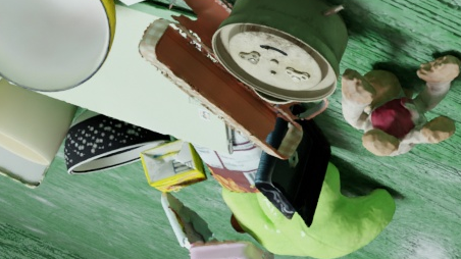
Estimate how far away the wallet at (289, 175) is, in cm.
87.3
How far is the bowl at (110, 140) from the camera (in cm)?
105.0
